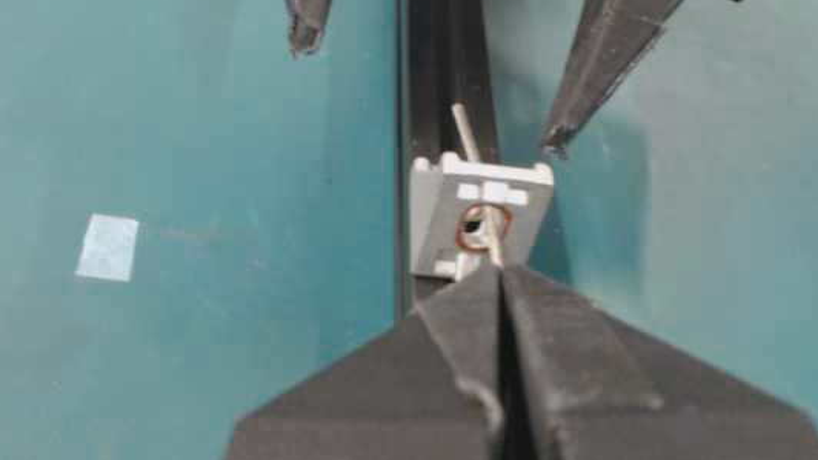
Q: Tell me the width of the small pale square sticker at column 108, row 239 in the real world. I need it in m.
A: about 0.011 m
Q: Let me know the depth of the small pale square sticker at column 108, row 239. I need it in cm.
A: about 21.8 cm
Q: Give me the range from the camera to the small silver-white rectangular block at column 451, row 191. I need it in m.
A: about 0.167 m
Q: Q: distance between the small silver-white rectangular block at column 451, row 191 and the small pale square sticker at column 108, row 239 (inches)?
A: about 3.6 in
